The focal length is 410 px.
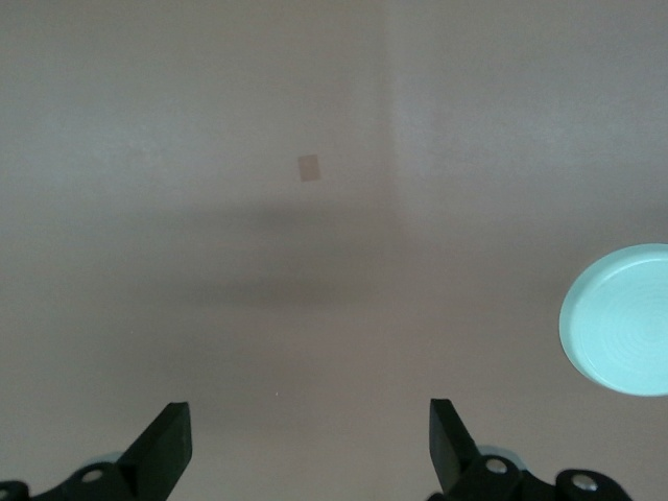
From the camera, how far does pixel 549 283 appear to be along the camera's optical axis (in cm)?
47.0

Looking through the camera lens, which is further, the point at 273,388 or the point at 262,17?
the point at 273,388

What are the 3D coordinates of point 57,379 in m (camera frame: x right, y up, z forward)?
(-0.420, -0.187, 0.602)

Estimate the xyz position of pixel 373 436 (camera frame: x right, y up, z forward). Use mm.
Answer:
(49, -246, 545)

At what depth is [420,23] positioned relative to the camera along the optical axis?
429 mm

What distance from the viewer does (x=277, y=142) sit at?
1.570 feet

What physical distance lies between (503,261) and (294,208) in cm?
25.5

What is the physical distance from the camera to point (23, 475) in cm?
65.4

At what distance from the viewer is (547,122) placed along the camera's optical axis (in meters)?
0.432

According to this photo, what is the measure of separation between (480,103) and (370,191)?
15.3 centimetres

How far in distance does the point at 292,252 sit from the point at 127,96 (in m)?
0.278

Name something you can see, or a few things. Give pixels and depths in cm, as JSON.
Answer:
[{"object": "green plate", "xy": [623, 319], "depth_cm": 44.2}]

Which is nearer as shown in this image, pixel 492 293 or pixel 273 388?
pixel 492 293

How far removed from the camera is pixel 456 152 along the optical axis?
0.452 metres

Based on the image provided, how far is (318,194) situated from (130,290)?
294 mm

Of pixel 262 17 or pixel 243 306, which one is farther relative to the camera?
pixel 243 306

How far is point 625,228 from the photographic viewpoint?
44.6cm

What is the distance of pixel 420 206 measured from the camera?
471mm
